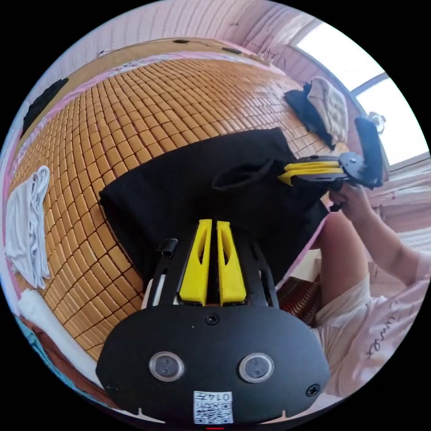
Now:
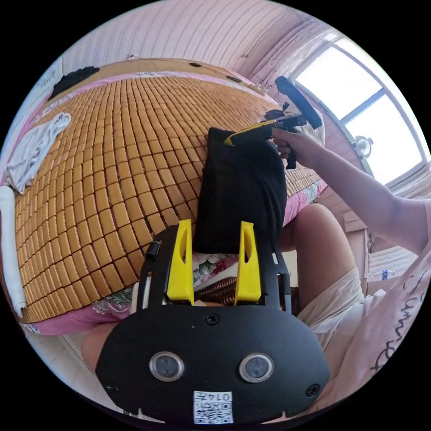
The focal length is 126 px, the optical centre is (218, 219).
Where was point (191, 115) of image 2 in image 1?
[213, 125]
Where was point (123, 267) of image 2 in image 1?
hidden
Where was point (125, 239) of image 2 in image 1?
hidden
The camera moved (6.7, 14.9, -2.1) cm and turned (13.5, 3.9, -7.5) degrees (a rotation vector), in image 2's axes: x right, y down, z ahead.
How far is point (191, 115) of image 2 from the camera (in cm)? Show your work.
Match in image 1: (213, 125)
Lens distortion: too large to triangulate
Estimated depth ≈ 27.1 cm
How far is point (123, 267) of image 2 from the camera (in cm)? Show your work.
Match in image 1: hidden, so can't triangulate
Estimated depth ≈ 13.2 cm
